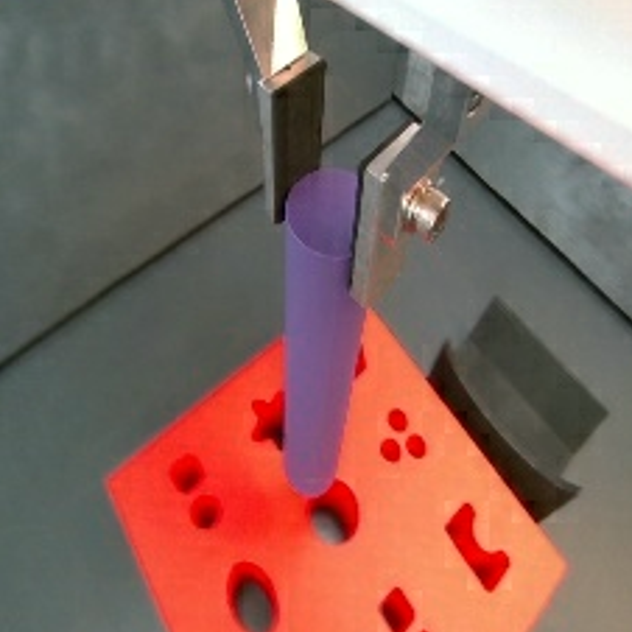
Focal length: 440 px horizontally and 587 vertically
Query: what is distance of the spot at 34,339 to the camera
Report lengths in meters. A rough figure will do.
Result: 0.38 meters.
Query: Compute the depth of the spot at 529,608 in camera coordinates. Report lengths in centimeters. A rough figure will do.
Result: 28 centimeters.
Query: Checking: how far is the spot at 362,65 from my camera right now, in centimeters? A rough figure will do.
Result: 54 centimeters.
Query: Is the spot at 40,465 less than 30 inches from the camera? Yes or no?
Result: Yes.
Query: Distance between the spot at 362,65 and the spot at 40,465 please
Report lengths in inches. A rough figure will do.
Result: 18 inches.
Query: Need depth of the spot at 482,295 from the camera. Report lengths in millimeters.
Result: 458 millimeters.
